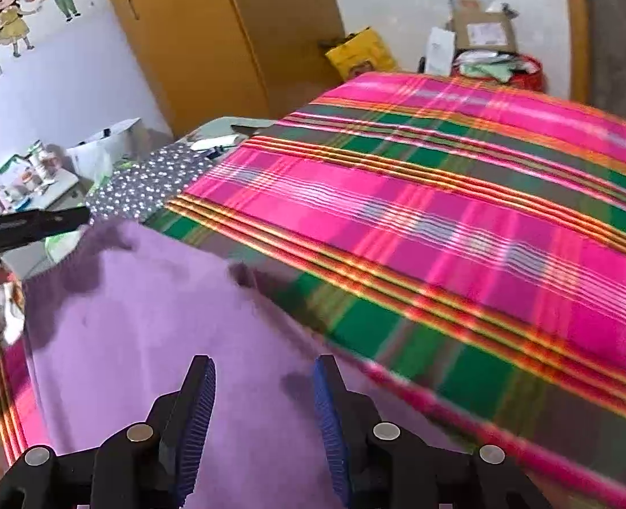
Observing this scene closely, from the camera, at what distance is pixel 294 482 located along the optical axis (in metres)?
0.135

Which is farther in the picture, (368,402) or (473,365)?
(473,365)

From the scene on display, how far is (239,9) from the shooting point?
92.1 cm

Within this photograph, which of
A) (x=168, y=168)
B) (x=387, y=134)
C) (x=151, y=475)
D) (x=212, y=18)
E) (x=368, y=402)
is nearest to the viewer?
(x=151, y=475)

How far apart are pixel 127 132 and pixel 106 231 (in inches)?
47.75

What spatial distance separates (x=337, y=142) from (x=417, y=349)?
0.269m

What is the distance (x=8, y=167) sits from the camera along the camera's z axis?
1038 mm

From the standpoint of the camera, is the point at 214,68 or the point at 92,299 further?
the point at 214,68

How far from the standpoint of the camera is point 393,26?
46.66 inches

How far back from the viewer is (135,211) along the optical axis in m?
0.529

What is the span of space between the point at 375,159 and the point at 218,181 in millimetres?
177

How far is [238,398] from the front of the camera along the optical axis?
169 mm

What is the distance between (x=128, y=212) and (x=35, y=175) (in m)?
0.964

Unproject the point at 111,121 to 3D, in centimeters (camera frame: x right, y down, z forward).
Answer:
(-96.3, -67.2, 143.6)

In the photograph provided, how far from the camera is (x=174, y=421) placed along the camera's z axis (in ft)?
0.250

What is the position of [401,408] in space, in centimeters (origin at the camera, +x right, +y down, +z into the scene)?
(4.4, 7.2, 15.3)

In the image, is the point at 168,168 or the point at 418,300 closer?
the point at 418,300

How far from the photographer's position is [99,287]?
0.888ft

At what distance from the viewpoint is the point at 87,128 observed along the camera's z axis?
1.356m

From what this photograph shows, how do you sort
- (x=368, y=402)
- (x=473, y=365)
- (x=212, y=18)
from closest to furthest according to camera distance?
(x=368, y=402) < (x=473, y=365) < (x=212, y=18)

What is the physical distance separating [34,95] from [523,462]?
5.972 feet

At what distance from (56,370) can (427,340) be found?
27.9 centimetres

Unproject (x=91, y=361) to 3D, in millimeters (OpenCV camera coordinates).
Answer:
(-167, 81, 221)
